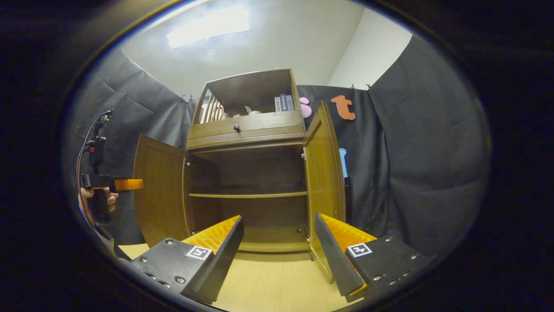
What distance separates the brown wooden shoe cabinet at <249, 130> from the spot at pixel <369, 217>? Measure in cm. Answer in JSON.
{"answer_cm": 107.7}

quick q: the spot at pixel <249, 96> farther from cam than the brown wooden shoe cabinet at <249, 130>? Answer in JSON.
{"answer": true}

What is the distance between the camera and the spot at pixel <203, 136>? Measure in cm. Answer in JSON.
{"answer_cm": 57.7}

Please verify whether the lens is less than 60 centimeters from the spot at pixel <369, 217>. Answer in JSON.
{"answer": false}

